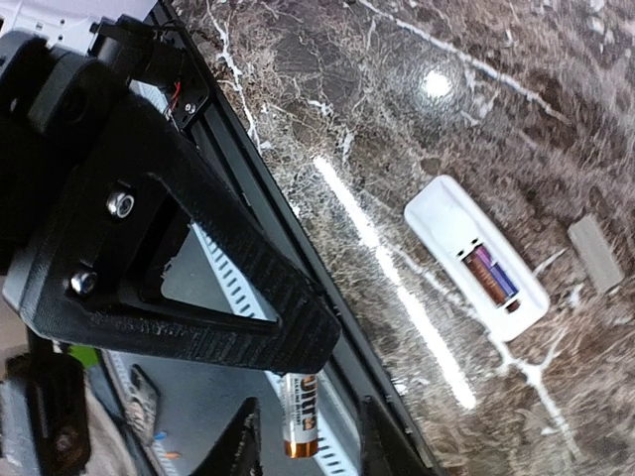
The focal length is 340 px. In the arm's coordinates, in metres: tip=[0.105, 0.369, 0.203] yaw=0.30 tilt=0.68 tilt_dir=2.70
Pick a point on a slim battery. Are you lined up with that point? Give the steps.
Slim battery: at (299, 397)
Spot straight below the gripper: (309, 411)
Gap right in the image ≈ 0.003 m
Gap up in the image ≈ 0.011 m
Image right, in the arm's axes = (cos(yaw), sin(yaw)) = (cos(0.30), sin(0.30)) = (0.955, 0.296)
Image up, in the arm's axes = (-sin(yaw), cos(yaw)) = (-0.296, 0.955)
Move = gap right · image right + gap up · image up = 0.003 · (0.955, 0.296) + 0.011 · (-0.296, 0.955) = (0.000, 0.011) m
Goal = tip + move = (0.105, 0.369) + (0.000, 0.011) = (0.105, 0.380) m
Distance to move = √(0.000² + 0.011²) = 0.011 m
Lined up (within 0.02 m)? 0.011 < 0.02, so yes
